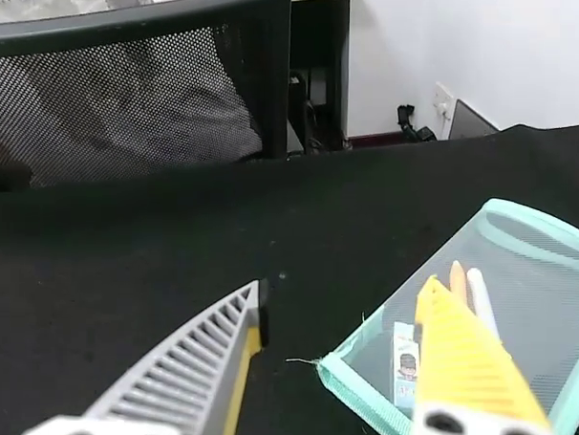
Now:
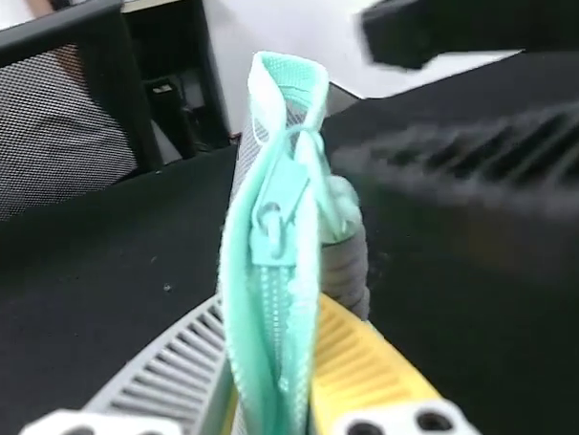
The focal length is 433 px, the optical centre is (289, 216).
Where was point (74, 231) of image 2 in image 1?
[204, 198]
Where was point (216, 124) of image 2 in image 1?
[332, 124]
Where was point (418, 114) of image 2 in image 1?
out of view
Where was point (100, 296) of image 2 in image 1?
[218, 266]
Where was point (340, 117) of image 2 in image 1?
[489, 144]
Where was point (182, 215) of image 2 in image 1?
[306, 207]
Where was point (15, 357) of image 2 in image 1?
[134, 300]
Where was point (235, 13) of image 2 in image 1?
[380, 20]
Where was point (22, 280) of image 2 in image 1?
[152, 231]
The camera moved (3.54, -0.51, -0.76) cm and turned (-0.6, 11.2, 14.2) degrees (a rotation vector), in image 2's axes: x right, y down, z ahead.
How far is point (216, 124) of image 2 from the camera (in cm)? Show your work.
Same point in image 1: (332, 124)
Lens distortion: small
Without the rotation = (332, 124) rotated by (0.6, -11.2, -14.2) degrees = (223, 122)
Disparity in x = 223 - 216 = 7 px, too small to triangulate
Depth by eye ≈ 216.6 cm
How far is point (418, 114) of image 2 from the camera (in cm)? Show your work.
Same point in image 1: out of view, so can't triangulate
Depth by eye ≈ 49.6 cm
